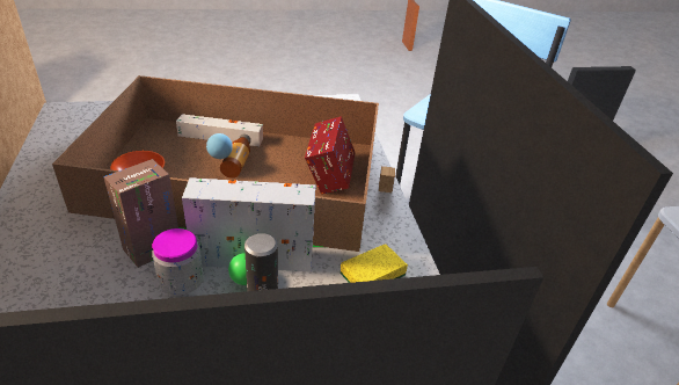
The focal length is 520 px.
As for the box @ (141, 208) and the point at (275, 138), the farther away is the point at (275, 138).
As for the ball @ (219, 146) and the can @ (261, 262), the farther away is the ball.
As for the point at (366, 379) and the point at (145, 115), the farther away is the point at (145, 115).
